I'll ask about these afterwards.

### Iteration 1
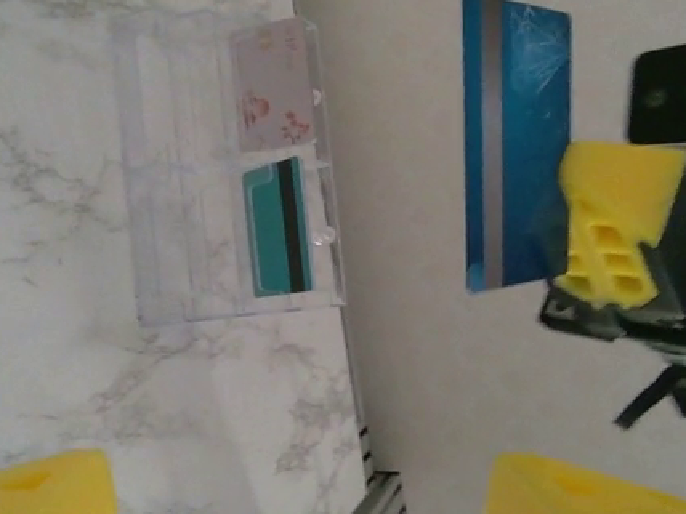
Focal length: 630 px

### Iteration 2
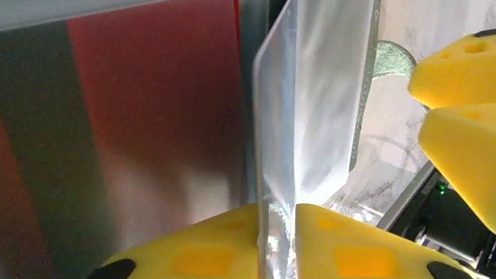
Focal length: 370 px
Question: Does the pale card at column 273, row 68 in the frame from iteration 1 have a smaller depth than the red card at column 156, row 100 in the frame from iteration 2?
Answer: nope

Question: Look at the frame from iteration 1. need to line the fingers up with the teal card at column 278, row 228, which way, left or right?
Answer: left

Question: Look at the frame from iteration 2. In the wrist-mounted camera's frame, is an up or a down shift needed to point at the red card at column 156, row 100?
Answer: up

